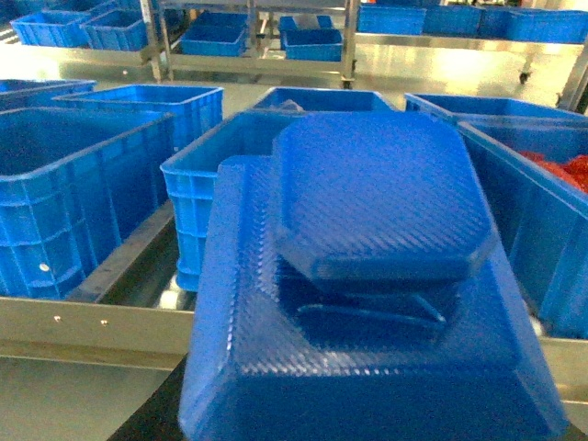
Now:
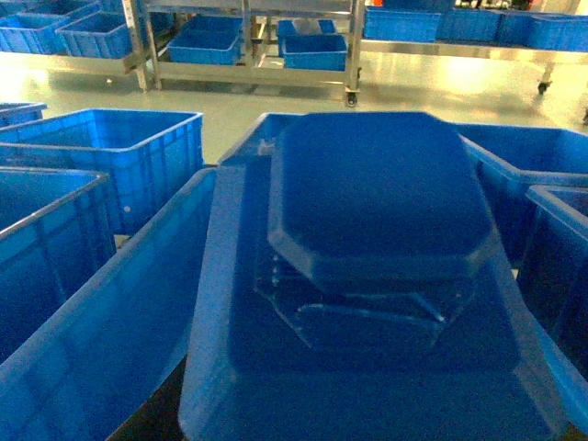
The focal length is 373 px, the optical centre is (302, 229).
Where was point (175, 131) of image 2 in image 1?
[205, 98]
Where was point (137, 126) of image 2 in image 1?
[170, 98]
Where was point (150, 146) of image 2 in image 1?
[191, 105]
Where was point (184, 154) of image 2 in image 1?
[211, 117]
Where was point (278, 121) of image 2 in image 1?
[284, 94]
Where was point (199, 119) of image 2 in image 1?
[221, 93]
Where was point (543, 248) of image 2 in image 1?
hidden
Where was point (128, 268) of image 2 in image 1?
[207, 144]
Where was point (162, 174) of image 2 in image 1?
[197, 127]
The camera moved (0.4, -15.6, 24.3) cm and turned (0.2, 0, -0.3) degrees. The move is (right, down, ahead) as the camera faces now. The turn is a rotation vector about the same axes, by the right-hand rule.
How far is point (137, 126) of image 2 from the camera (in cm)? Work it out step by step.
Match in image 1: (170, 98)
Lens distortion: small
Without the rotation = (170, 98) rotated by (-0.2, 0, 0.3) degrees = (171, 99)
Disparity in x = 171 − 137 = 34 px
Pixels from centre = 171 − 302 = -131 px
Depth = (focal length × move right − pixels from centre × move ahead) ÷ disparity = (373 × 0.4 − (-131) × 24.3) ÷ 34 = (149.2 − (-3183.3)) ÷ 34 = 3332.5 ÷ 34 = 98.0 cm
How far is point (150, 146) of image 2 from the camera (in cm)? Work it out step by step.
Match in image 1: (191, 105)
Lens distortion: small
Without the rotation = (191, 105) rotated by (-0.2, 0, 0.3) degrees = (192, 106)
Disparity in x = 192 − 150 = 42 px
Pixels from centre = 192 − 302 = -110 px
Depth = (focal length × move right − pixels from centre × move ahead) ÷ disparity = (373 × 0.4 − (-110) × 24.3) ÷ 42 = (149.2 − (-2673)) ÷ 42 = 2822.2 ÷ 42 = 67.2 cm
